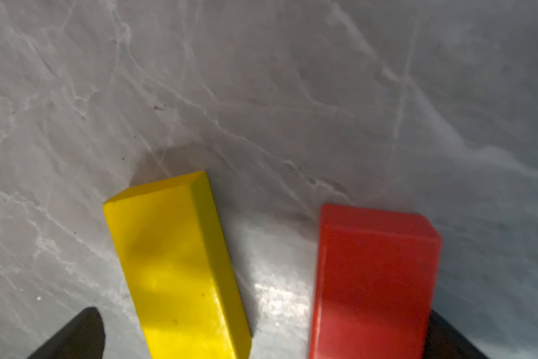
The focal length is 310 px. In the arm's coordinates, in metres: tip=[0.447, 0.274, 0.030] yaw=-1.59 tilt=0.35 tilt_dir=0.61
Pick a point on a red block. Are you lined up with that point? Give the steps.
Red block: pixel (371, 309)
Spot straight below the gripper: (260, 297)
Offset right in the picture: about 0.033 m
Offset up in the picture: about 0.012 m (measured in the arm's xy plane; from this camera angle, the point appears below the landing spot)
Picture right, in the arm's axes = (cos(yaw), sin(yaw)) = (cos(-1.59), sin(-1.59)) = (-0.019, -1.000)
Picture up, in the arm's axes = (-sin(yaw), cos(yaw)) = (1.000, -0.019)
Move = offset right * picture right + offset up * picture up = 0.033 * (-0.019, -1.000) + 0.012 * (1.000, -0.019) = (0.011, -0.033) m
Goal = tip + move = (0.447, 0.274) + (0.011, -0.033) = (0.458, 0.241) m
Length of the move = sqrt(0.011^2 + (-0.033)^2) = 0.035 m
Lined up (within 0.02 m)? 0.035 >= 0.02, so no
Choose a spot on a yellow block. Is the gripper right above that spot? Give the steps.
Yellow block: pixel (176, 280)
Spot straight below the gripper: (260, 297)
Offset right in the picture: about -0.023 m
Offset up in the picture: about 0.013 m
Picture right, in the arm's axes = (cos(yaw), sin(yaw)) = (cos(-1.59), sin(-1.59)) = (-0.019, -1.000)
Picture up, in the arm's axes = (-sin(yaw), cos(yaw)) = (1.000, -0.019)
Move = offset right * picture right + offset up * picture up = -0.023 * (-0.019, -1.000) + 0.013 * (1.000, -0.019) = (0.013, 0.023) m
Goal = tip + move = (0.447, 0.274) + (0.013, 0.023) = (0.460, 0.297) m
Length of the move = sqrt(0.013^2 + 0.023^2) = 0.026 m
Lined up (within 0.02 m)? 0.026 >= 0.02, so no
